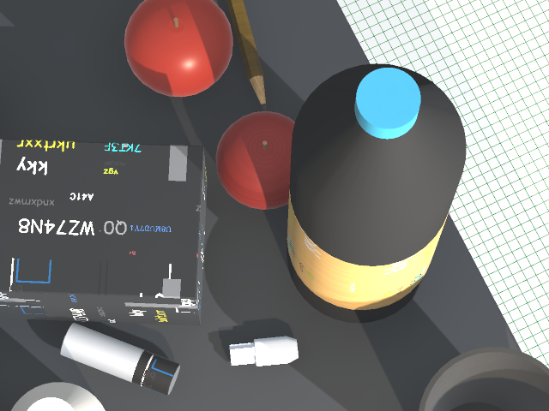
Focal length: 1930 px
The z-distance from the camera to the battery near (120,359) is 115.6 centimeters.
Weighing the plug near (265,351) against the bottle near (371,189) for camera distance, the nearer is the bottle.
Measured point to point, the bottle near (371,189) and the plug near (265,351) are 25.5 centimeters apart.
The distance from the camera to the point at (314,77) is 122.4 centimeters.
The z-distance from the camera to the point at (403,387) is 117.4 centimeters.
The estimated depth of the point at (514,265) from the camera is 207.6 centimeters.
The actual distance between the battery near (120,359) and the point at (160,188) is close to 11.1 centimeters.
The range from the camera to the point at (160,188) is 112.2 centimeters.
